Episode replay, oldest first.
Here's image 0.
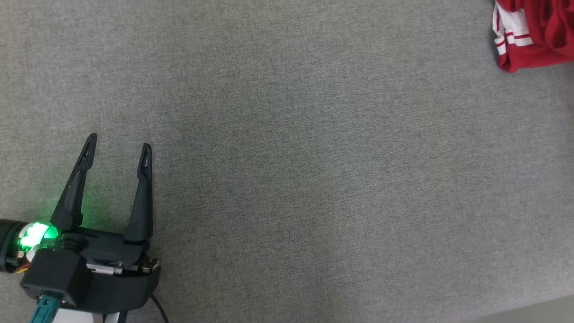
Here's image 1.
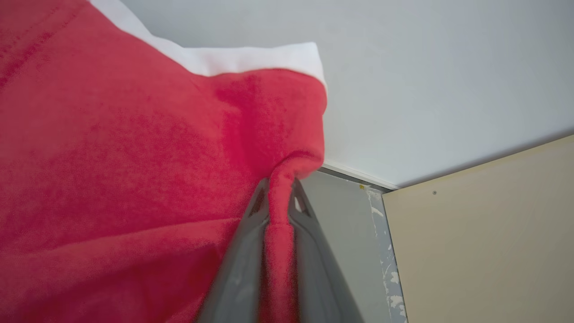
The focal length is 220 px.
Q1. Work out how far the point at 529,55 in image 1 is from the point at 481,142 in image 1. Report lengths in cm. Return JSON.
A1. {"value_cm": 23.7}

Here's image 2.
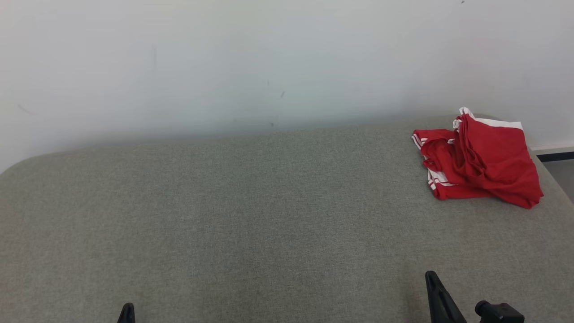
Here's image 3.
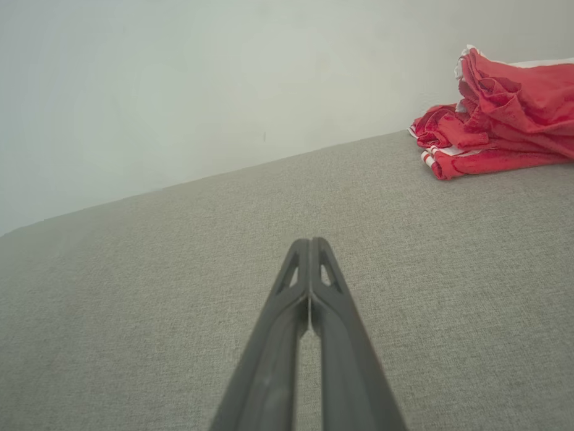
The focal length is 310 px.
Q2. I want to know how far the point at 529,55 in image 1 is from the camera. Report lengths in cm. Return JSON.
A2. {"value_cm": 27.8}

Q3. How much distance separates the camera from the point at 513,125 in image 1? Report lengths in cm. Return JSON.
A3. {"value_cm": 41.3}

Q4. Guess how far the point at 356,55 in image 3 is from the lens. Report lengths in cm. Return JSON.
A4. {"value_cm": 57.8}

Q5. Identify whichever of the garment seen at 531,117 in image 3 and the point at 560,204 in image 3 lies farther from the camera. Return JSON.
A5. {"value": "garment seen at 531,117 in image 3"}

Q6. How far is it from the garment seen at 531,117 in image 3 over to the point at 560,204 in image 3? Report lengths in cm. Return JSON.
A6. {"value_cm": 8.7}

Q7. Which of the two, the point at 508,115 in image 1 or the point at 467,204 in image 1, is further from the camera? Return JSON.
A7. {"value": "point at 467,204 in image 1"}

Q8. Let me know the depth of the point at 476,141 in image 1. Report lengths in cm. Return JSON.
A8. {"value_cm": 46.9}

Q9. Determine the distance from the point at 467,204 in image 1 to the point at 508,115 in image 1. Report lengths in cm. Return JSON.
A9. {"value_cm": 23.0}

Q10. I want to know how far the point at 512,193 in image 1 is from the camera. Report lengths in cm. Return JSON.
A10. {"value_cm": 46.4}

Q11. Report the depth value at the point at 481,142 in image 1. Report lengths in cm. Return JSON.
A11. {"value_cm": 47.4}

